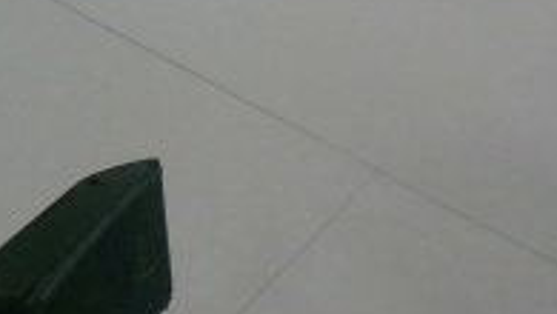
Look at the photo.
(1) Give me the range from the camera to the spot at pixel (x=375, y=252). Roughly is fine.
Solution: 16 centimetres.
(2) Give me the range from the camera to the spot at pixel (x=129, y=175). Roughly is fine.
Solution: 9 centimetres.
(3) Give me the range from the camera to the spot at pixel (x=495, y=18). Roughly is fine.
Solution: 22 centimetres.
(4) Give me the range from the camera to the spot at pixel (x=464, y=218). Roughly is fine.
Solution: 16 centimetres.
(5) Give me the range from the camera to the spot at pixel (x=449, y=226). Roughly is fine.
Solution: 16 centimetres.
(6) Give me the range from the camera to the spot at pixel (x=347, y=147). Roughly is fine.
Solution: 19 centimetres.
